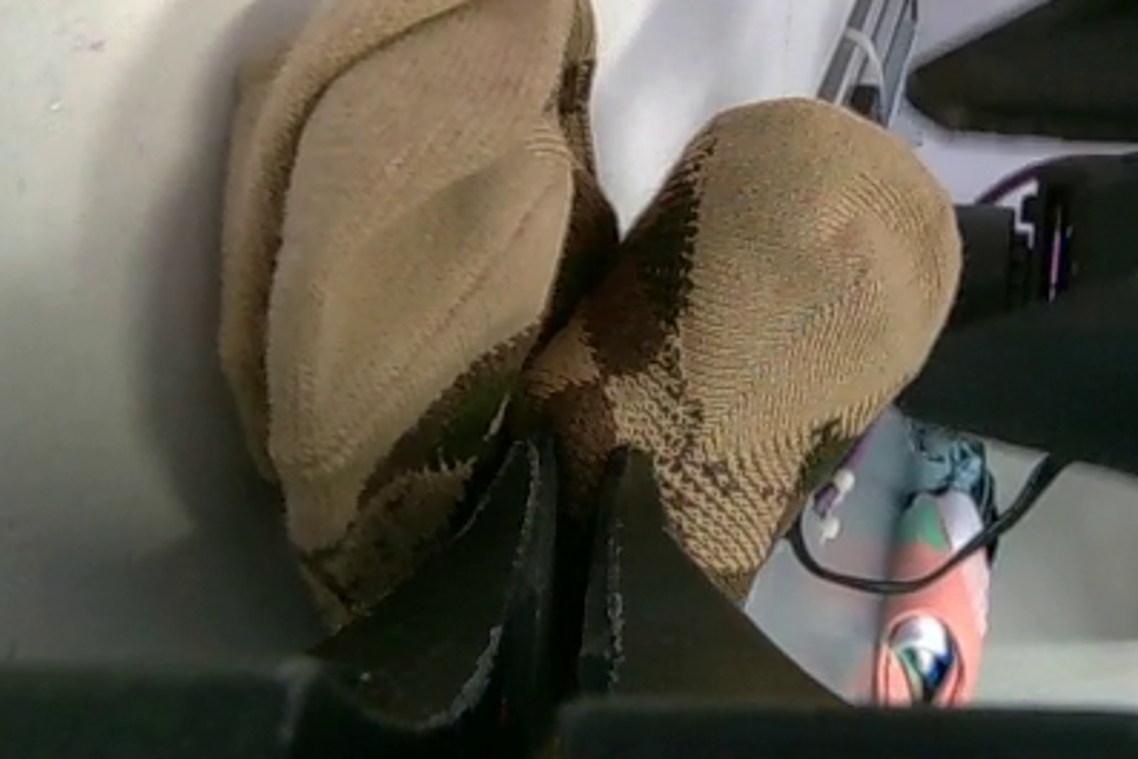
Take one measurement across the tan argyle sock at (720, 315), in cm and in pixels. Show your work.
Actual size ≈ 4.4 cm
Edge pixels: (624, 246), (870, 423)
Size in the image = sqrt((870 - 624)^2 + (423 - 246)^2) = 303 px
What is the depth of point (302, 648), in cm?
13.2
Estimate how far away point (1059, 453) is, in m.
0.201
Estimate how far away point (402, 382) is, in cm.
10.9
